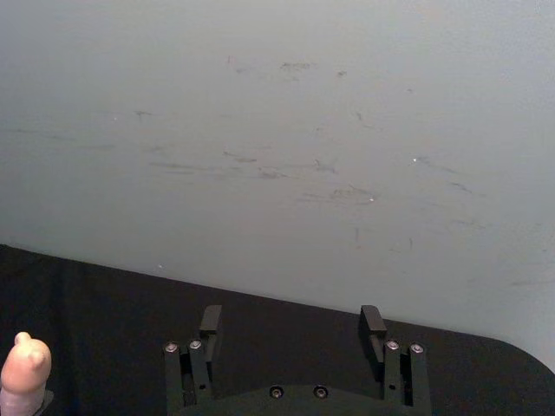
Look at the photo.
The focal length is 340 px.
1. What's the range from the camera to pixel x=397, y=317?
434 mm
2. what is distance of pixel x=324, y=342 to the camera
380 mm
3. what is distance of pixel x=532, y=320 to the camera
404 mm
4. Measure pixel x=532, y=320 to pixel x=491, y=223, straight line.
142 mm
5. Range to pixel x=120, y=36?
368 mm
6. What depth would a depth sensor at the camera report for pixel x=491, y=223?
370 mm
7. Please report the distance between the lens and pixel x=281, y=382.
327 mm
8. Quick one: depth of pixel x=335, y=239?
410 mm
